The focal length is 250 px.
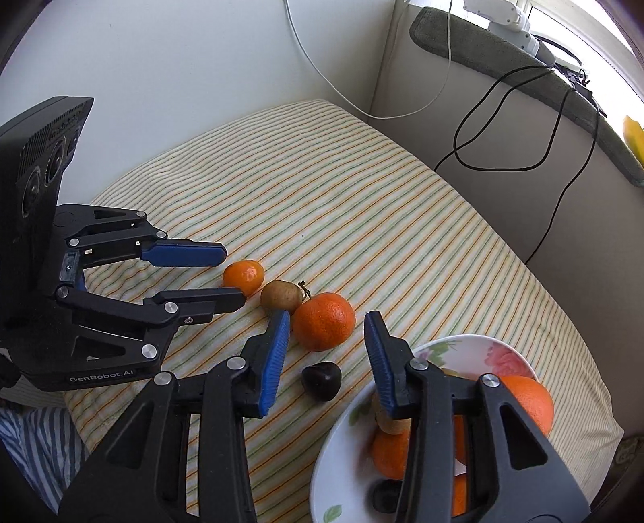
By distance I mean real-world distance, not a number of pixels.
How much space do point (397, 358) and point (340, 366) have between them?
3.06 inches

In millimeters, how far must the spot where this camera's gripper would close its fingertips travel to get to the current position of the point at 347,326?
15

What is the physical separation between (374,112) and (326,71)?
6.18 inches

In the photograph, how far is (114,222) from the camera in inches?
4.64

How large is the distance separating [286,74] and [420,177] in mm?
228

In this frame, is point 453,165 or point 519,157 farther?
point 453,165

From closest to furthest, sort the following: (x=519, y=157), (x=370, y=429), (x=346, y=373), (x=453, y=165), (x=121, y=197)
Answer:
(x=370, y=429)
(x=346, y=373)
(x=121, y=197)
(x=519, y=157)
(x=453, y=165)

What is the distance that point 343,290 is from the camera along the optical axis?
17.5cm

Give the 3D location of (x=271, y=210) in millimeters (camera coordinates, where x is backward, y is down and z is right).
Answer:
(-207, -37, -44)

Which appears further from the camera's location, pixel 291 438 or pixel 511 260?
pixel 511 260

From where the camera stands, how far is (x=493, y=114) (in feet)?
0.799

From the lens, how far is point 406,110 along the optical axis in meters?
0.364

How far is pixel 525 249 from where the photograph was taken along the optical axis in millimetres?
318

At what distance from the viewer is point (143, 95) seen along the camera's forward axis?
16.9 cm

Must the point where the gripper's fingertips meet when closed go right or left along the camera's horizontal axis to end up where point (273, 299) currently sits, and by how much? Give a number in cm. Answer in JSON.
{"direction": "left", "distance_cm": 3.2}

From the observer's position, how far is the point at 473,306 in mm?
176

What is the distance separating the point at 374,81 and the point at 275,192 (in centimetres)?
34.3

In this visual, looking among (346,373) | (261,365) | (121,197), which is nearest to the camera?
(261,365)

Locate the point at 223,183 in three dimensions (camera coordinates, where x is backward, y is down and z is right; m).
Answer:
(-0.219, -0.069, -0.097)

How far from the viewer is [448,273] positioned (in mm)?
191

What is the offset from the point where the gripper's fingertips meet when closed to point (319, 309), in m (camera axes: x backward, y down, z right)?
(-0.006, -0.006, -0.003)

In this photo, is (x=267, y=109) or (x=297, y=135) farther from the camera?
(x=267, y=109)

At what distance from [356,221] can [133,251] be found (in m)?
0.173

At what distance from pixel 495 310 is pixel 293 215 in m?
0.196

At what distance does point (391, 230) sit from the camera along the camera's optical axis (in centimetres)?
20.6

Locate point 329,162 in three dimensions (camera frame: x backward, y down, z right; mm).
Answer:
(-244, -95, 6)

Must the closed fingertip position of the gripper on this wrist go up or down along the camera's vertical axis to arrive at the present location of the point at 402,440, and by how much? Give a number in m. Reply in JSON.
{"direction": "down", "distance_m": 0.056}
